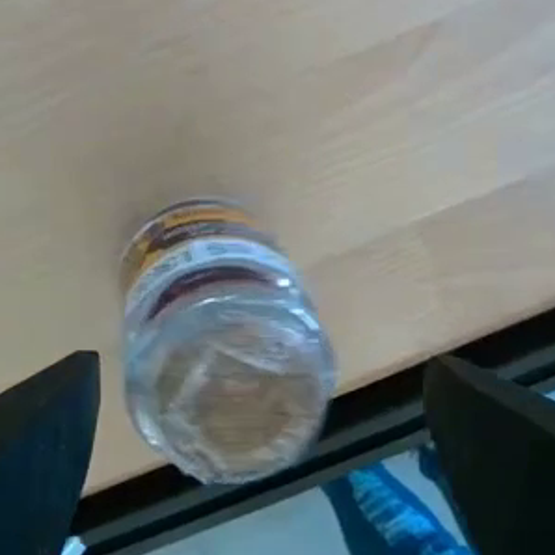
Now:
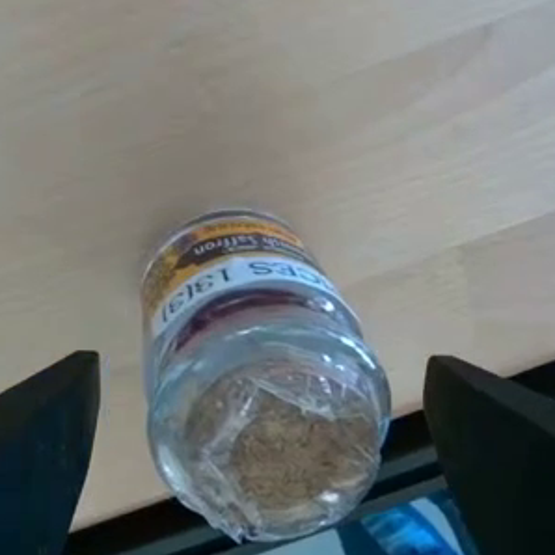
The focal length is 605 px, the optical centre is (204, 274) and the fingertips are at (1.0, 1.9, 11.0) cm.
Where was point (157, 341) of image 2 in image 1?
[130, 316]
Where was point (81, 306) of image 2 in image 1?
[70, 290]
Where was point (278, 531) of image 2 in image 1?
[242, 474]
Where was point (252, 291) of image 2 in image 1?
[211, 268]
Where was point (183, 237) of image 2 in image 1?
[154, 225]
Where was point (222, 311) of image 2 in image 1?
[185, 287]
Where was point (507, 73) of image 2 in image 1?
[454, 63]
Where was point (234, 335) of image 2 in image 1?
[195, 307]
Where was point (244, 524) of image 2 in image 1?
[212, 469]
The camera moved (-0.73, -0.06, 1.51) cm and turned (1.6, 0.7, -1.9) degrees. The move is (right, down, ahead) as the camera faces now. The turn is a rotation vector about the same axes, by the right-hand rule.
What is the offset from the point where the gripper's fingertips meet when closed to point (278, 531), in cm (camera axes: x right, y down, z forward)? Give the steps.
Match in image 1: (242, 474)
Lens distortion: small
Without the rotation = (242, 474) rotated by (-1.6, -0.7, 1.9) degrees = (228, 494)
Shift in x = 228 - 278 = -50 px
Pixels from centre = 228 - 204 = 24 px
Depth = (focal length * move right - pixels from centre * move ahead) / shift = (605 * (-0.73) - 24 * 1.51) / (-50) = (-441.65 - 36.24) / (-50) = -477.89 / (-50) = 9.6 cm
Right of the camera = (x - centre x) * depth / focal length = (278 - 204) * 9.6 / 605 = 1.2 cm
Down from the camera = (y - centre y) * depth / focal length = (531 - 274) * 9.6 / 605 = 4.1 cm
Offset = (right, down, depth) - fingertips = (1.2, 4.1, 9.6) - (1.0, 1.9, 11.0) = (0.2, 2.2, -1.4) cm
Would the fingertips close on that exact spot? maybe
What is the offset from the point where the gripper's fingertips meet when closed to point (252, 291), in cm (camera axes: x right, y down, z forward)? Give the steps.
Match in image 1: (211, 268)
Lens distortion: small
Without the rotation = (211, 268) rotated by (-1.6, -0.7, 1.9) degrees = (204, 285)
Shift in x = 204 - 252 = -48 px
Pixels from centre = 204 - 204 = 0 px
Depth = (focal length * move right - pixels from centre * move ahead) / shift = (605 * (-0.73) - 0 * 1.51) / (-48) = (-441.65 - 0) / (-48) = -441.65 / (-48) = 9.2 cm
Right of the camera = (x - centre x) * depth / focal length = (252 - 204) * 9.2 / 605 = 0.7 cm
Down from the camera = (y - centre y) * depth / focal length = (291 - 274) * 9.2 / 605 = 0.3 cm
Offset = (right, down, depth) - fingertips = (0.7, 0.3, 9.2) - (1.0, 1.9, 11.0) = (-0.3, -1.6, -1.8) cm
Would the fingertips close on that exact spot? no
